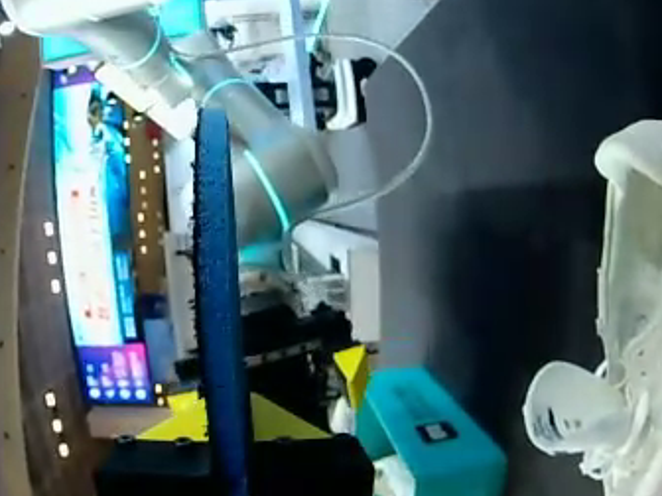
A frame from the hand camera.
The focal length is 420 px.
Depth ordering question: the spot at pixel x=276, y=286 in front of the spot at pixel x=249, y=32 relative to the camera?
Yes
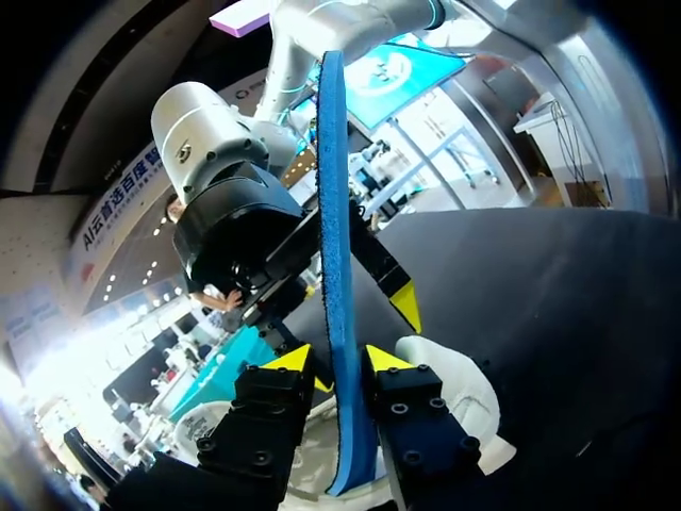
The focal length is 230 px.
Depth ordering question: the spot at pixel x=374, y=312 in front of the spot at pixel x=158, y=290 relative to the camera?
Yes
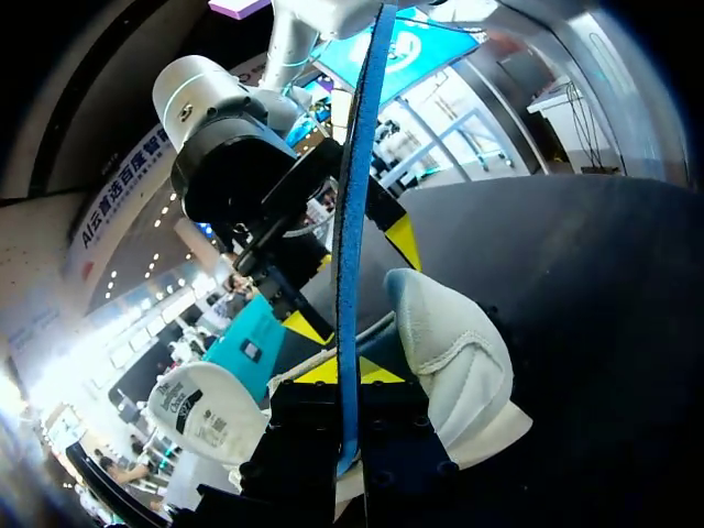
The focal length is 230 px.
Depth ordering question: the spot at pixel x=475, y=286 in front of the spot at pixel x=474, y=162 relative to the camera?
Yes
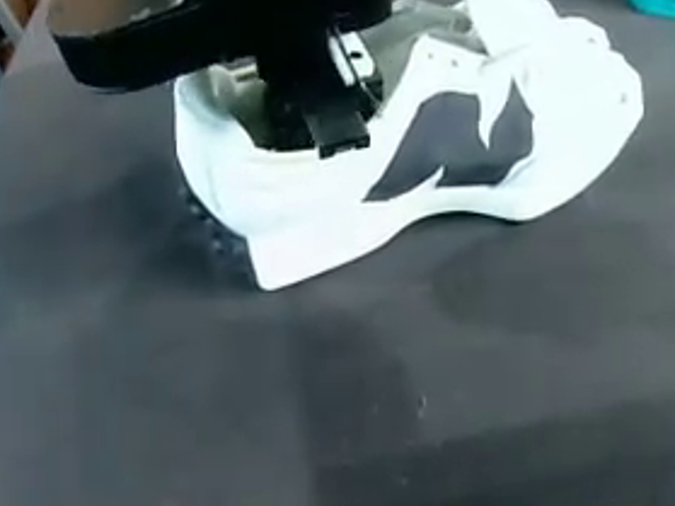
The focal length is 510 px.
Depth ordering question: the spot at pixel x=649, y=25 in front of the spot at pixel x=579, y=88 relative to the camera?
No
